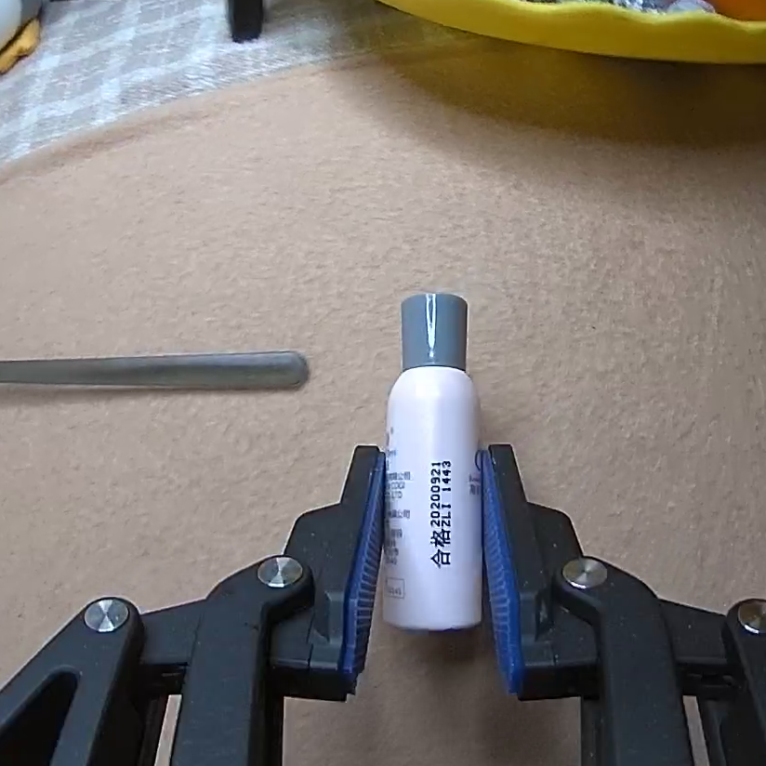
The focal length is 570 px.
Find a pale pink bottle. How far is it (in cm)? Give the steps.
Location: (429, 394)
Edge pixels: (386, 462), (477, 462)
Span in pixels = 477 - 386 = 91 px
Physical span ≈ 1.8 cm
Distance from the camera = focal length · physical span / span in pixels = 570 · 1.8 / 91 = 11.3 cm
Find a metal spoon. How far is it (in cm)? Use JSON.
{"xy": [95, 371], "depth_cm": 16.2}
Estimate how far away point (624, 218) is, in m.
0.172
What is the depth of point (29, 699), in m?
0.044
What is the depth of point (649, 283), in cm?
16.4
